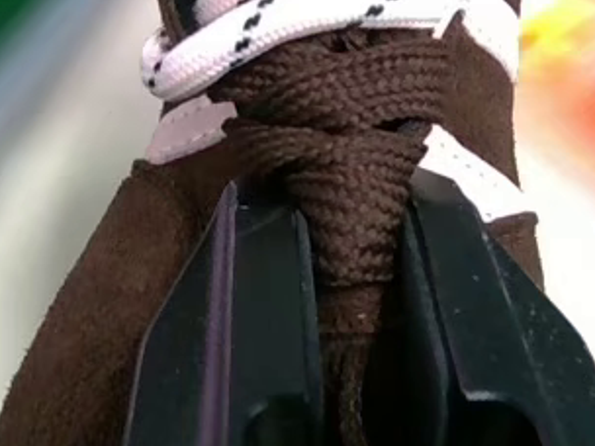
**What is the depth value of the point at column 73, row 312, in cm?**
9.8 centimeters

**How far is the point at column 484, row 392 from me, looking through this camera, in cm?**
6.4 centimeters

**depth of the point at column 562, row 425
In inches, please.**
2.5 inches

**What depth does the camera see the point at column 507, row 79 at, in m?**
0.115 meters

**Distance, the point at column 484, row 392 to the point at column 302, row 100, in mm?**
36 millimeters

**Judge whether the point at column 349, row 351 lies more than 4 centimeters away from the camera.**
Yes

